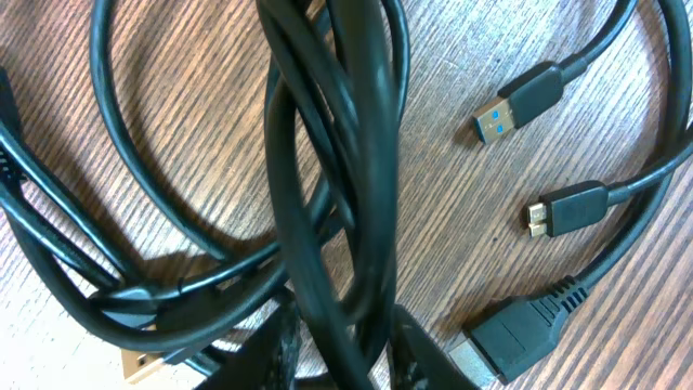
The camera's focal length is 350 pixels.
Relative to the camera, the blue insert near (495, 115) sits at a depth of 12.1 centimetres.
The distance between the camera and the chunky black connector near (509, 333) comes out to 11.9 centimetres.
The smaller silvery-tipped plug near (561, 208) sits 11.8 centimetres from the camera.
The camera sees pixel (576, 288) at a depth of 12.2 centimetres.
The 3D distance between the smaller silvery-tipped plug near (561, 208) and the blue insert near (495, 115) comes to 3.9 centimetres.
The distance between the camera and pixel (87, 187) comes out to 12.0 centimetres.
